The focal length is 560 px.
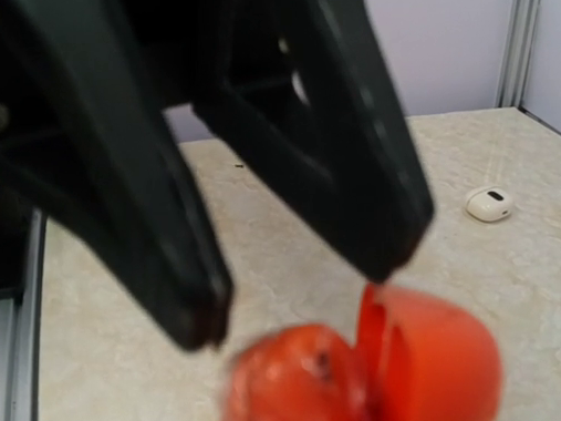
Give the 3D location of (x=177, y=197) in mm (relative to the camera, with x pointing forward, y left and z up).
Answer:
(60, 11, 1)

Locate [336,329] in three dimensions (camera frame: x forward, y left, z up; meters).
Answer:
(0.437, -0.044, -0.093)

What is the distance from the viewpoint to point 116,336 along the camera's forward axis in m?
0.424

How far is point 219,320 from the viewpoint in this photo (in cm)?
6.1

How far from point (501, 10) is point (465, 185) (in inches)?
14.97

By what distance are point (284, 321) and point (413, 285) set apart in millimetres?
122

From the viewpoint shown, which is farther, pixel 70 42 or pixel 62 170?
pixel 62 170

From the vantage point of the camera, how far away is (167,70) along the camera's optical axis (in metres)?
0.127

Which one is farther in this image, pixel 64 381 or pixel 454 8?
pixel 454 8

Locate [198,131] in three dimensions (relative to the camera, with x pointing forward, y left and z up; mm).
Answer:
(778, 114, 110)

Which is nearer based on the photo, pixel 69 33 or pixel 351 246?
pixel 69 33

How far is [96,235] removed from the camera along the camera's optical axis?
0.263ft

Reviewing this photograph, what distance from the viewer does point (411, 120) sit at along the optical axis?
31.88 inches

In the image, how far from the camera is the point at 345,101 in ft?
0.249

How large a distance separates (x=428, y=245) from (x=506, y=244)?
81 mm

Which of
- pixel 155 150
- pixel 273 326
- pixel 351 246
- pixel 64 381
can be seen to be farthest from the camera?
pixel 273 326

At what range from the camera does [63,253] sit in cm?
51.5

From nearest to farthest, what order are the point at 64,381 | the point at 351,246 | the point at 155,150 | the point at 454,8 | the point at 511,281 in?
the point at 155,150 < the point at 351,246 < the point at 64,381 < the point at 511,281 < the point at 454,8

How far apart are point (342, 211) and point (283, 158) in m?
0.021

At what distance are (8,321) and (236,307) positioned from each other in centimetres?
18.9

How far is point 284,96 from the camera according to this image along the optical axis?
0.122 meters

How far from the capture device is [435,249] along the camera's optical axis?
53.0 cm

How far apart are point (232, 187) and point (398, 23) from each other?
0.377 m
